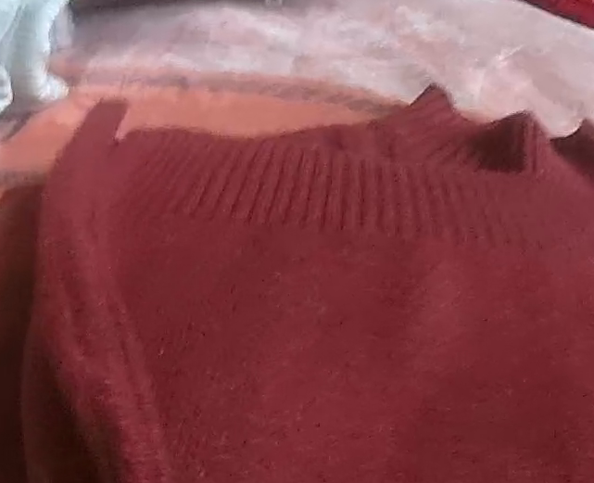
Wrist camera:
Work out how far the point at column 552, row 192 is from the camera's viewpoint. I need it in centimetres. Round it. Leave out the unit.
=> 24
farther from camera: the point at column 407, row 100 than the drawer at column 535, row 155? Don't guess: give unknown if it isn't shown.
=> unknown
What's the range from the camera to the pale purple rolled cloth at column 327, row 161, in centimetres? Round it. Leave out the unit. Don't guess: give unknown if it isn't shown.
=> unknown
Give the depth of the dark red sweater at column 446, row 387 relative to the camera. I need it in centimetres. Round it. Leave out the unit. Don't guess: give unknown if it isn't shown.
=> 16
